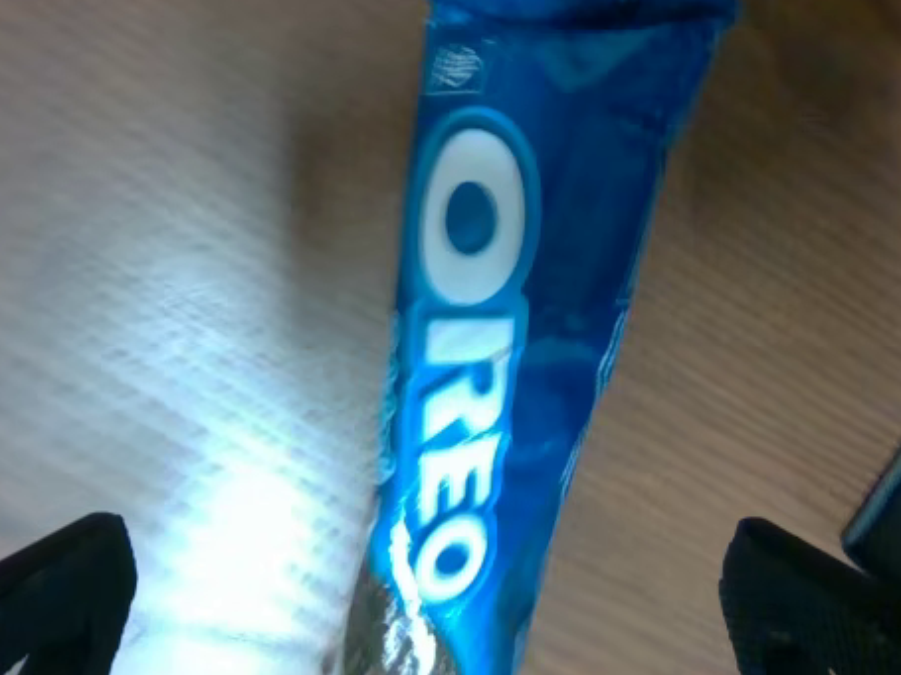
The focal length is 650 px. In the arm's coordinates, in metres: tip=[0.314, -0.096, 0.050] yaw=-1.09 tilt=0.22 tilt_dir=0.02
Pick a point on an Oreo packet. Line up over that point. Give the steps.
Oreo packet: pixel (565, 64)
Where the gripper would land: (408, 484)
Error right in the picture ≈ 0.024 m
Error up in the picture ≈ 0.071 m
Picture right, in the arm's axes = (cos(yaw), sin(yaw)) = (cos(-1.09), sin(-1.09)) = (0.462, -0.887)
Picture up, in the arm's axes = (-sin(yaw), cos(yaw)) = (0.887, 0.462)
Move = error right × picture right + error up × picture up = 0.024 × (0.462, -0.887) + 0.071 × (0.887, 0.462) = (0.074, 0.012) m
Goal = tip + move = (0.314, -0.096) + (0.074, 0.012) = (0.388, -0.084) m
Length of the move = √(0.074² + 0.012²) = 0.075 m
Lined up before the move (within 0.02 m)? 0.075 ≥ 0.02, so no
